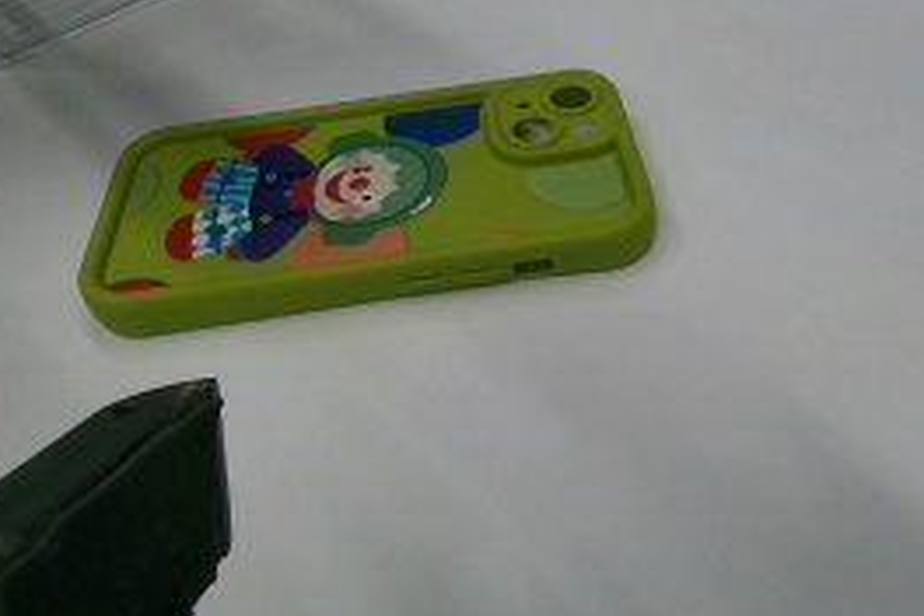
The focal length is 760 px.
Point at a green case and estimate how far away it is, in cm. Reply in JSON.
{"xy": [456, 187], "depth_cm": 20.9}
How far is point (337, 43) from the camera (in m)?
0.282
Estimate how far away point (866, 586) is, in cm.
14.4
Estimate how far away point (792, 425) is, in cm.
16.7
